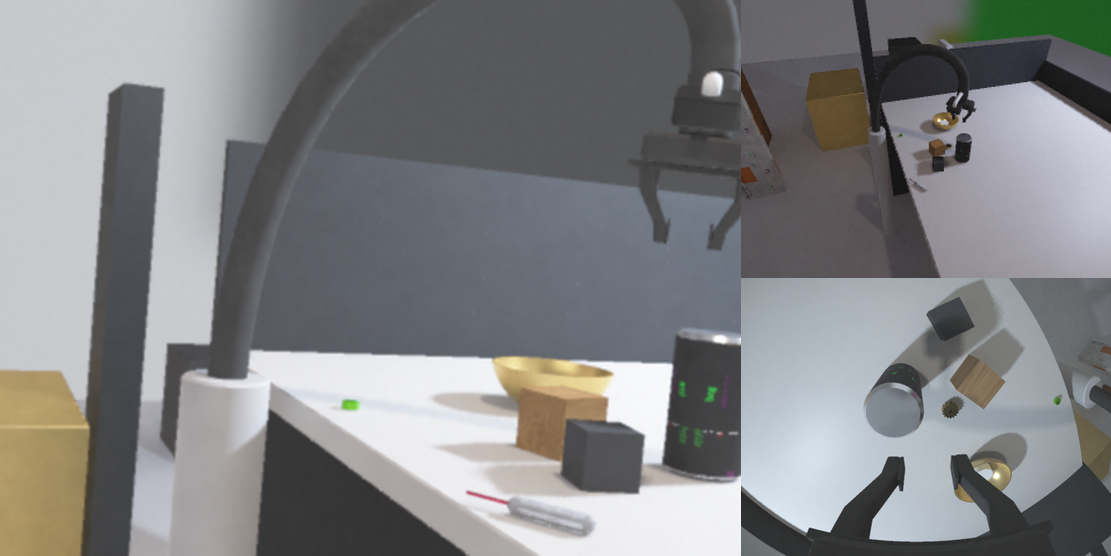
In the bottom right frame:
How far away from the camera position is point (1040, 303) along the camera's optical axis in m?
0.933

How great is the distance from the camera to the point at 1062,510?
0.420 m

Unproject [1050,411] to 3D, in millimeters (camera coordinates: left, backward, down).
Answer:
(-288, -338, -13)

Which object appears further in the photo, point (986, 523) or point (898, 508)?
point (986, 523)

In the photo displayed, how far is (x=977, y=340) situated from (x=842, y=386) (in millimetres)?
244

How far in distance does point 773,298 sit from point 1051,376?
57.5 cm

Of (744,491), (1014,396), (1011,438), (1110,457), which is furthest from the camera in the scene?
(1110,457)

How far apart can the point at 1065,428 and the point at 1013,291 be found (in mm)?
357

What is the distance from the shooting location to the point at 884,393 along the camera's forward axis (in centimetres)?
17.2

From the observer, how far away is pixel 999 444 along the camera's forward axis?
14.49 inches

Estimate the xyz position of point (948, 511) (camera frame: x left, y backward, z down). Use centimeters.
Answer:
(-6.7, -47.4, 28.2)

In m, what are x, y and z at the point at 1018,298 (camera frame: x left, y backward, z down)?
(-0.160, -0.229, -0.207)

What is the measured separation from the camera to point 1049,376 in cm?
29.9

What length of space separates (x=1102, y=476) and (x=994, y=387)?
201.7cm

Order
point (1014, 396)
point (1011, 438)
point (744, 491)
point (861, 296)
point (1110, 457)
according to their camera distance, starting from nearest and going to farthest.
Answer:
point (861, 296) < point (1014, 396) < point (1011, 438) < point (744, 491) < point (1110, 457)

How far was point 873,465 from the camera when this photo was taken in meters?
0.371

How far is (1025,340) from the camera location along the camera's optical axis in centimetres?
26.5

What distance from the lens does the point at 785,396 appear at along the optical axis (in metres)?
0.282

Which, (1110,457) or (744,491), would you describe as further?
(1110,457)

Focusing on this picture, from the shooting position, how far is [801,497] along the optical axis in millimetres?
428

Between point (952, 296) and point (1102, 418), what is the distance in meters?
2.583

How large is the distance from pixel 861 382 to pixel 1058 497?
70.5cm

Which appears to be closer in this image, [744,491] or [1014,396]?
[1014,396]
